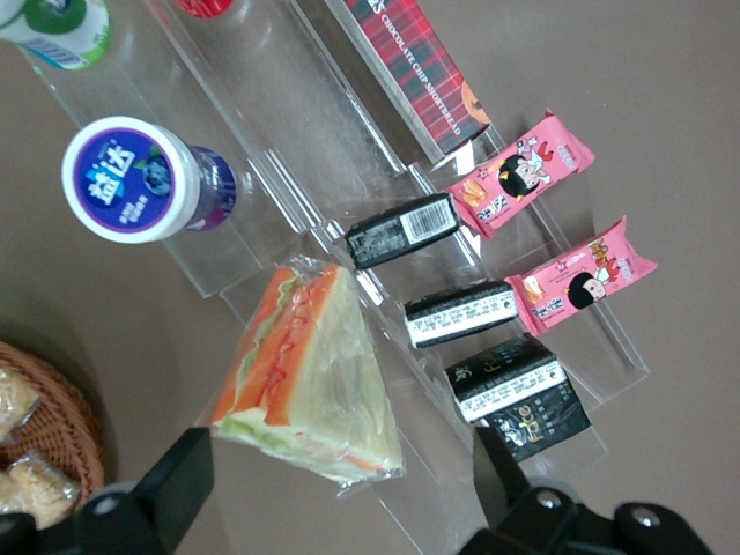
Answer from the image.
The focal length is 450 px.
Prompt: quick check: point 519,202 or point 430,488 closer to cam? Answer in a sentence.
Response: In this photo, of point 519,202 and point 430,488, the one closer to the camera is point 519,202.

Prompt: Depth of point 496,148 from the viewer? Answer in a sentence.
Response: By my estimate, point 496,148 is 0.416 metres from the camera.

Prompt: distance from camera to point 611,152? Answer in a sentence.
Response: The range from the camera to point 611,152 is 0.419 metres.

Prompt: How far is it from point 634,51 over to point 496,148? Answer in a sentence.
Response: The actual distance between point 634,51 and point 496,148 is close to 0.154 metres.

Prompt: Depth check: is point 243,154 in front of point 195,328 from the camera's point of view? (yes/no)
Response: yes

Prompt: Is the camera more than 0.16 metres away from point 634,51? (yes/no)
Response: yes

